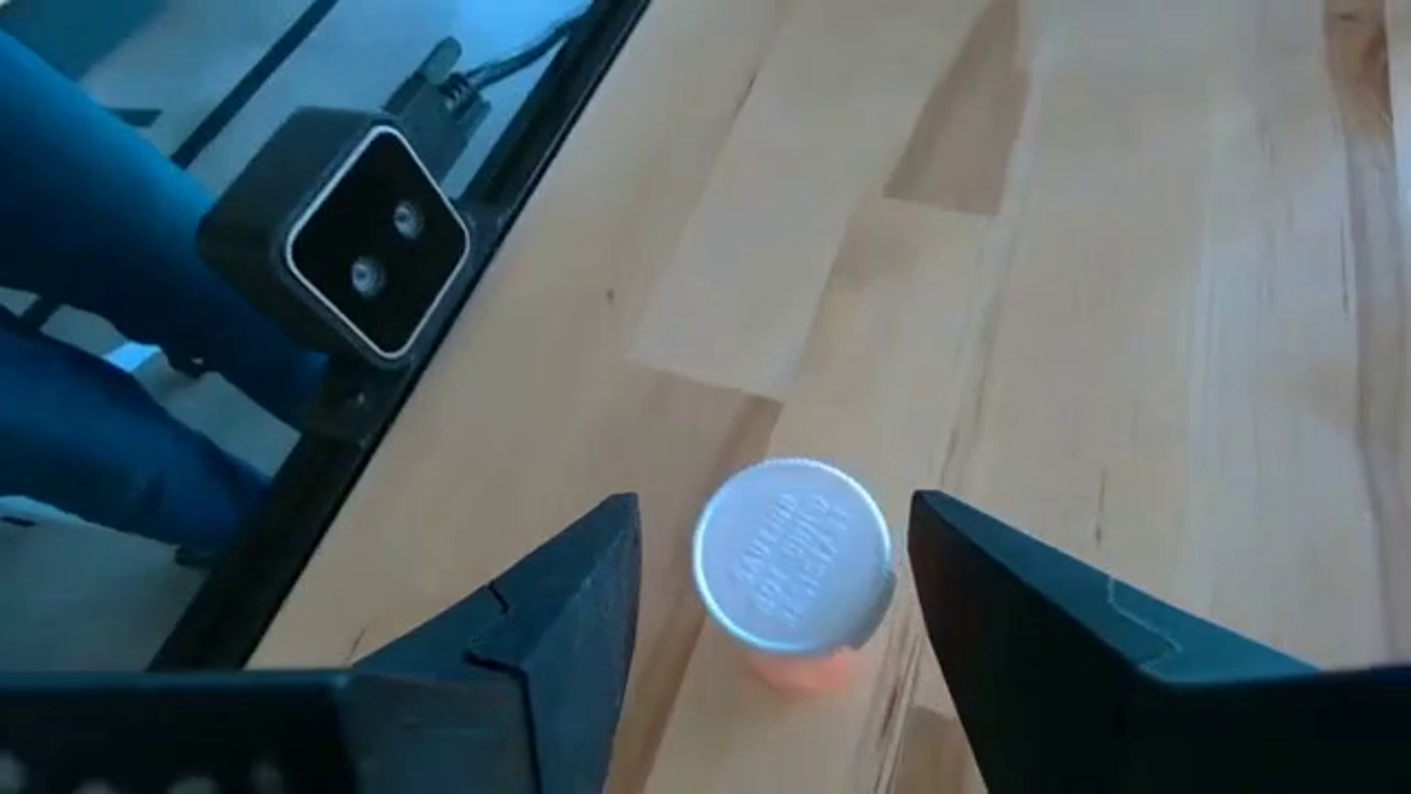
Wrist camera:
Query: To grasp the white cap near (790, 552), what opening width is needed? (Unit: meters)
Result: I'd put it at 0.026 m.
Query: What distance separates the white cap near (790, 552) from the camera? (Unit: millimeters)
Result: Roughly 93 mm.
